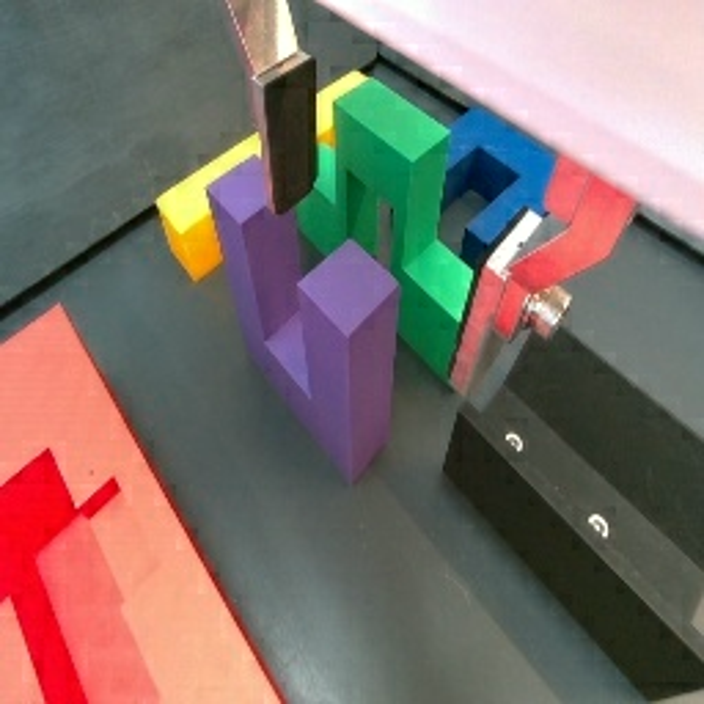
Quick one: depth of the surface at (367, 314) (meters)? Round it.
About 0.17 meters
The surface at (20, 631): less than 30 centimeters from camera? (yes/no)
Yes
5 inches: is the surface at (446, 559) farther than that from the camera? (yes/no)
Yes
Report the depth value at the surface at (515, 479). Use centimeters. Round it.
About 19 centimeters
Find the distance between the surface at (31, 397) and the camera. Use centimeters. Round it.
About 21 centimeters
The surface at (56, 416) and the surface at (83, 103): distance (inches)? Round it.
About 8 inches
